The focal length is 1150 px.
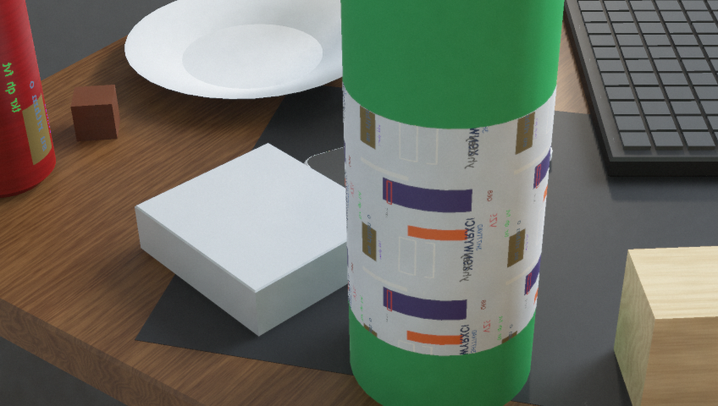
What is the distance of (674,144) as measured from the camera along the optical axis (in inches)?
27.13

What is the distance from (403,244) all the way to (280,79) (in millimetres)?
339

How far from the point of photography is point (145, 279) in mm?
617

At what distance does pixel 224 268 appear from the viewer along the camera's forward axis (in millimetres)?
575

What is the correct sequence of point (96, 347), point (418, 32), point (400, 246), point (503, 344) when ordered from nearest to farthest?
1. point (418, 32)
2. point (400, 246)
3. point (503, 344)
4. point (96, 347)

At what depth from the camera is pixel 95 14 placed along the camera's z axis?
3.571ft

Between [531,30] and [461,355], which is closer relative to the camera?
[531,30]

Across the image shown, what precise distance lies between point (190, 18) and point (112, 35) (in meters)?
0.28

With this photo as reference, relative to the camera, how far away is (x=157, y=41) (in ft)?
2.71

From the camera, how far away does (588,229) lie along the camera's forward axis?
2.125 feet

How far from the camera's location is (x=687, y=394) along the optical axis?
0.52m

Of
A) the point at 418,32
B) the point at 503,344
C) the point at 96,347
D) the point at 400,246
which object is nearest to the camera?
the point at 418,32

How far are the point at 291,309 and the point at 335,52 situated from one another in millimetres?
279

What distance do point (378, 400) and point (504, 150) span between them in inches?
5.89

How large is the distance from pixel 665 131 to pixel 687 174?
0.03 m

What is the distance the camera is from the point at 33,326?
59.6 centimetres

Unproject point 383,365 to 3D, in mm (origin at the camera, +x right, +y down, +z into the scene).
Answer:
(11, 74, 521)

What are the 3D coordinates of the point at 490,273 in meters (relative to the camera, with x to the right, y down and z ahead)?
(0.055, 0.030, 0.482)

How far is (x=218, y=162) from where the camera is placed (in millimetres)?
712

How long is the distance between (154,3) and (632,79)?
564 mm

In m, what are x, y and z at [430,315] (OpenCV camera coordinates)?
(0.031, 0.048, 0.492)
